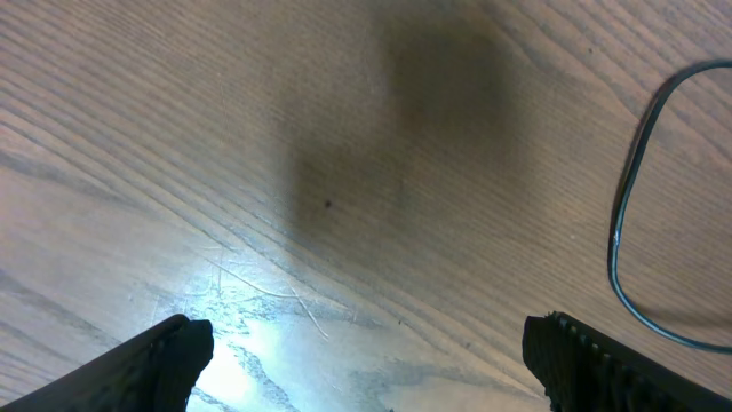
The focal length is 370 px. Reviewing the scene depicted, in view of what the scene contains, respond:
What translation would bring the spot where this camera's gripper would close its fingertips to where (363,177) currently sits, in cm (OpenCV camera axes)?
(-0.3, -5.0, 11.4)

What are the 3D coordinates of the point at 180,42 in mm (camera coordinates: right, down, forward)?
(-101, -87, 196)

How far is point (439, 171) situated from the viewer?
0.21m

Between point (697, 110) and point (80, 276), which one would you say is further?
point (697, 110)

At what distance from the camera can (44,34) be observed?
18.8 centimetres

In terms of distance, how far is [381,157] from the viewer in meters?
0.21

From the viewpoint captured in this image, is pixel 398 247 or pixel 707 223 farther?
pixel 707 223

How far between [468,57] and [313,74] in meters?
0.09

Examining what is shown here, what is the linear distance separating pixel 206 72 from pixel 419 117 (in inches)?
4.68

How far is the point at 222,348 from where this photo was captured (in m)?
0.20

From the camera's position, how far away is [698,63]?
0.784 feet

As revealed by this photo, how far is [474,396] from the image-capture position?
21.8 centimetres

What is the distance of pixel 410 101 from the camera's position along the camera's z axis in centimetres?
21.3

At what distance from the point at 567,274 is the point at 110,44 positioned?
0.29 metres

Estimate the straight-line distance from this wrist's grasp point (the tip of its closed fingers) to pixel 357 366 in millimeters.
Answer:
127

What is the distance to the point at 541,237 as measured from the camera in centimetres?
22.4

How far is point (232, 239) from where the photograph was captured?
0.20 meters

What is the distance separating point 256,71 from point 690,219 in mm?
284

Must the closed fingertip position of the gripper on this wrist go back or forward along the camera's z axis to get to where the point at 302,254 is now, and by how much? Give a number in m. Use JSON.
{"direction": "forward", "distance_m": 0.109}

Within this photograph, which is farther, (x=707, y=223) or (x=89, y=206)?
(x=707, y=223)

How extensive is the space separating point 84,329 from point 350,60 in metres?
0.20

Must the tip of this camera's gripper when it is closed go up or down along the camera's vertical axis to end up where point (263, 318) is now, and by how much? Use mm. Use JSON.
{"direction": "down", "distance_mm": 27}

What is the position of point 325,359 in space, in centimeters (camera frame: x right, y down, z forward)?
(-2.4, 8.5, 20.6)

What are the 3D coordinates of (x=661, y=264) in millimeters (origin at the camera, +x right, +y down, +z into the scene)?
(187, 37, 235)

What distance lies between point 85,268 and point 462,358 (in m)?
0.21
